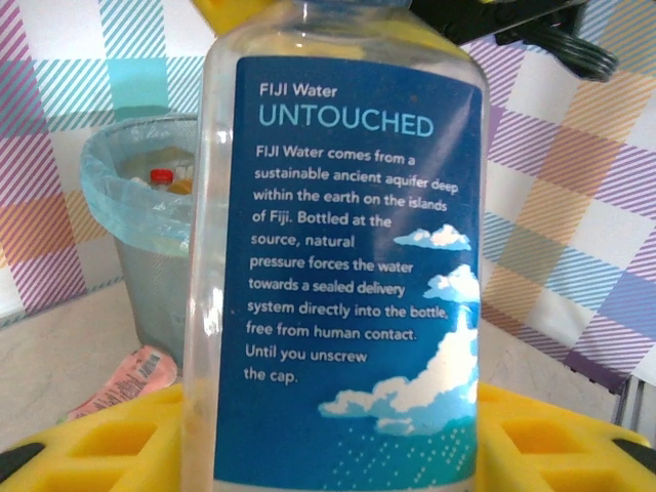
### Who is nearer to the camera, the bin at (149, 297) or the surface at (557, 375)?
The bin at (149, 297), it seems.

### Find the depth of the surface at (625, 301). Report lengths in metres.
0.633 metres, roughly.

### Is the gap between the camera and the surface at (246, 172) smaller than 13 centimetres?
Yes.

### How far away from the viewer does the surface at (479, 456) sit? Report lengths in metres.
Approximately 0.064 metres.

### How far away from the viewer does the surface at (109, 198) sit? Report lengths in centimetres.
36.9 centimetres.

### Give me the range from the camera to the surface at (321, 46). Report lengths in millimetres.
That's 61 millimetres.

